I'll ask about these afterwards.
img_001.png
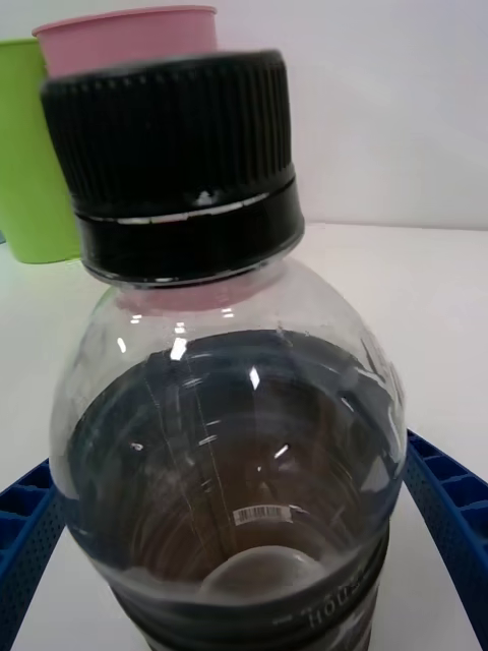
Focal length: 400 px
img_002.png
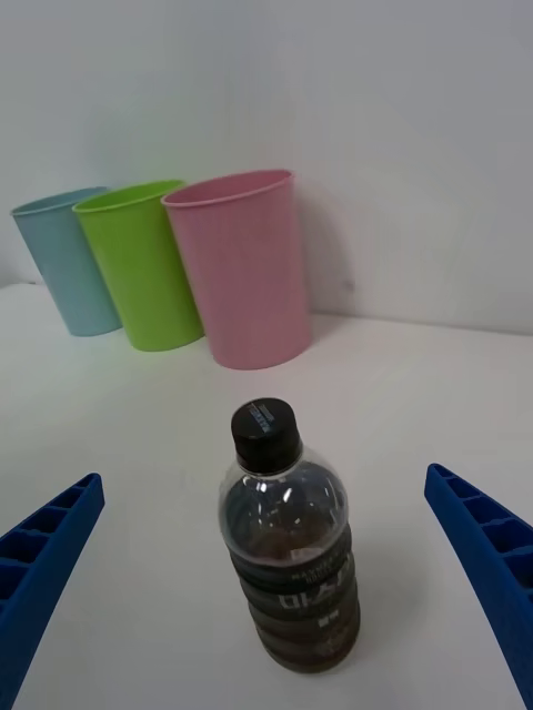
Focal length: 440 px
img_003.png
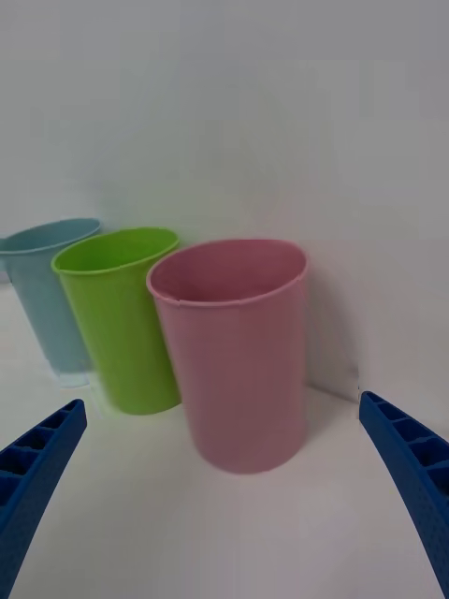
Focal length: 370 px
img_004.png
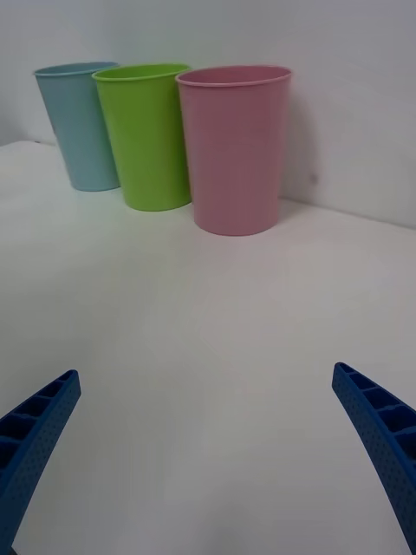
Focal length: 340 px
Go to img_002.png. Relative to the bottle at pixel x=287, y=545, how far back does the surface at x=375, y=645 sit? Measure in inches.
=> 2.7
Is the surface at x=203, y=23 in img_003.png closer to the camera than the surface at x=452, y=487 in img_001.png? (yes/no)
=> no
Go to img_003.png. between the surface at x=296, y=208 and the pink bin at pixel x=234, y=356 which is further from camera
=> surface at x=296, y=208
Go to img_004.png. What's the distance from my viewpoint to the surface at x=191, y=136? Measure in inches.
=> 19.2
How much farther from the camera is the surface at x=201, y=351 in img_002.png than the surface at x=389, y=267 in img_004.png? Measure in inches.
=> 7.3
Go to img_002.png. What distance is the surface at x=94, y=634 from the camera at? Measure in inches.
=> 12.3
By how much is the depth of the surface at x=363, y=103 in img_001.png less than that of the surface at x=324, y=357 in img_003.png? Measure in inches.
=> 2.8
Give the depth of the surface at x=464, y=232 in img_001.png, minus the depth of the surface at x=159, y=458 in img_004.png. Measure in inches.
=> 5.8
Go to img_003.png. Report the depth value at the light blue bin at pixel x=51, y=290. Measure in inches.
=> 20.9
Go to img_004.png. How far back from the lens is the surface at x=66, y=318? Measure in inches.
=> 16.6
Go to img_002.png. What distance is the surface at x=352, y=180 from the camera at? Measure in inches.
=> 21.5
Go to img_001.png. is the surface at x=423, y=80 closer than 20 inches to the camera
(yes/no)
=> yes
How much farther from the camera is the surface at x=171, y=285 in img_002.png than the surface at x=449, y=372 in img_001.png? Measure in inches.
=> 14.3
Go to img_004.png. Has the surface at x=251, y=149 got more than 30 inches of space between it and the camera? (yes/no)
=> no
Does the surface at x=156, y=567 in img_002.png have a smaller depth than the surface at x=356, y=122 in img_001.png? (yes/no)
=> yes
